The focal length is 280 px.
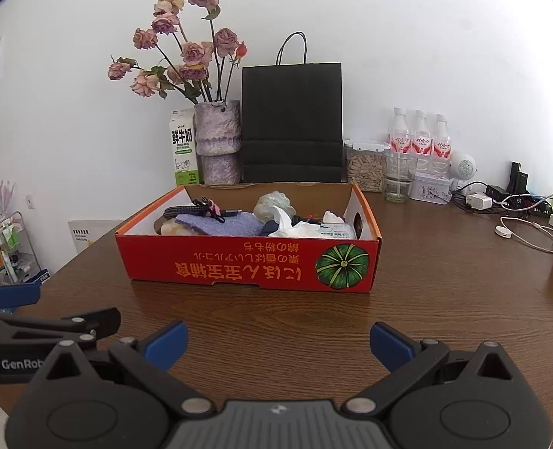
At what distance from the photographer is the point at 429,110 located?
657 millimetres

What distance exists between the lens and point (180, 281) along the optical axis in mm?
341

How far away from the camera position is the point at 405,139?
66.6 centimetres

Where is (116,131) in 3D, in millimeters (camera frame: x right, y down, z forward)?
(-589, -362, 881)

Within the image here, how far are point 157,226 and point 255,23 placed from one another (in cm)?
64.9

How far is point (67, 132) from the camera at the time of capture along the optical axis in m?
0.921

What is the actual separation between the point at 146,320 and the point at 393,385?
29.1cm

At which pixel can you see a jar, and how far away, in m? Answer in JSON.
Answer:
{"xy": [366, 166], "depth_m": 0.665}

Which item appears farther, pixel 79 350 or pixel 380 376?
pixel 380 376

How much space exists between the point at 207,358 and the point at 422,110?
0.780m

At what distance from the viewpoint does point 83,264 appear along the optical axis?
0.405 m

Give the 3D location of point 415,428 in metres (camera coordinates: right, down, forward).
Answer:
(0.028, 0.040, 0.039)

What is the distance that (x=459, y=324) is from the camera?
0.249 meters

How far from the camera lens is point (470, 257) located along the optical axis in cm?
37.8

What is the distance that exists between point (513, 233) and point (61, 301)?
34.23 inches

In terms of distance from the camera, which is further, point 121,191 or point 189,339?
point 121,191

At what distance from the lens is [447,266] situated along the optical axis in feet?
1.170
